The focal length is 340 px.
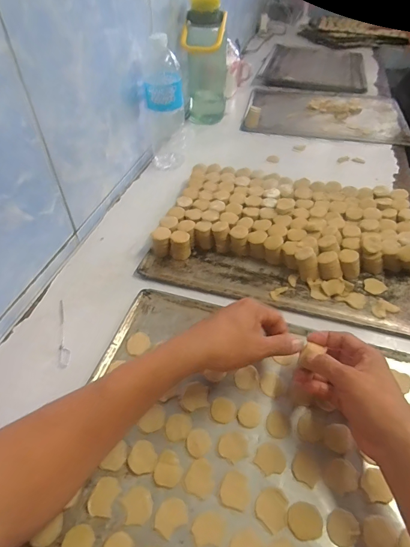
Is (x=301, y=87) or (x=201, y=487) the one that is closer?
(x=201, y=487)

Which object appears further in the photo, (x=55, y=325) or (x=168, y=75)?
(x=168, y=75)

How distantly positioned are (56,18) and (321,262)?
19.74 inches

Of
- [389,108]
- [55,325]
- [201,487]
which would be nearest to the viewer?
[201,487]

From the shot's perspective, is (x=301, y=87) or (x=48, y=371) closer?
(x=48, y=371)

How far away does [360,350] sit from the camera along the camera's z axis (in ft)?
1.240

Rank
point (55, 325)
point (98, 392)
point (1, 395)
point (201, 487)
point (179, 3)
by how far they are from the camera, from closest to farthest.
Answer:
point (98, 392)
point (201, 487)
point (1, 395)
point (55, 325)
point (179, 3)

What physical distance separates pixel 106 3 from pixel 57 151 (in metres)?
0.262

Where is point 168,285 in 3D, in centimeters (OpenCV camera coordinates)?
(-5.6, 1.9, 53.2)

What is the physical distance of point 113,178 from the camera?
2.234 feet

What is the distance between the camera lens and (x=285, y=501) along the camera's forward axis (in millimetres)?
333

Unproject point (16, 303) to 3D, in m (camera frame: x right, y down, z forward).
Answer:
(-0.272, 0.043, 0.496)

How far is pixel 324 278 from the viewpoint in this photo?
0.514 meters

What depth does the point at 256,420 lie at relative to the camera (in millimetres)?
388

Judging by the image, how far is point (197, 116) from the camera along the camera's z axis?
0.967 m

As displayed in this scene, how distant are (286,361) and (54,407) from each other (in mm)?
274

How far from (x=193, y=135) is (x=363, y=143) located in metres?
0.475

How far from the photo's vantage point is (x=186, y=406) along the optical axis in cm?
40.3

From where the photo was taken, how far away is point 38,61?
1.431 feet

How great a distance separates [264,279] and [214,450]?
26.4 centimetres

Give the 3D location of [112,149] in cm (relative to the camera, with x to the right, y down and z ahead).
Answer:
(-17.8, -24.0, 65.3)

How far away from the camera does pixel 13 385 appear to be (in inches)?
17.05

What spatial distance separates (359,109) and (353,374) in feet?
3.182
